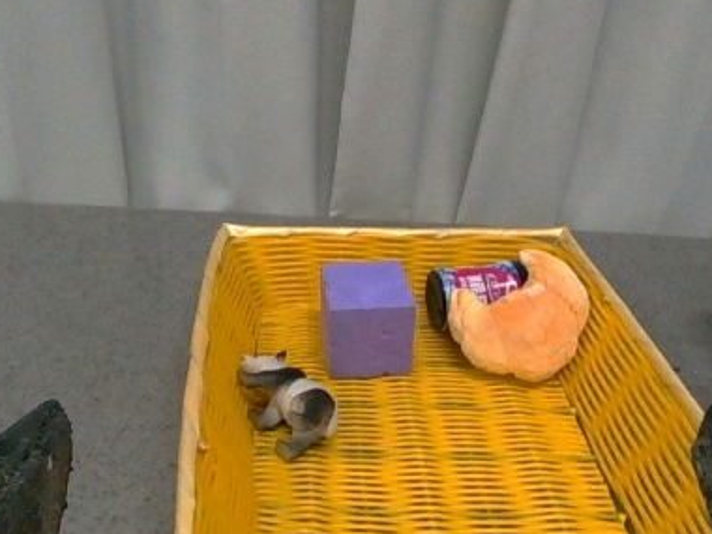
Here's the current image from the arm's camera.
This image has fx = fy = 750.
distance from camera to the yellow basket seen at <199, 396>? In inches, please. Roughly is fine.
Answer: 16 inches
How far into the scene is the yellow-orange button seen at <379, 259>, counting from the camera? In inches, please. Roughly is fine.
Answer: not in the image
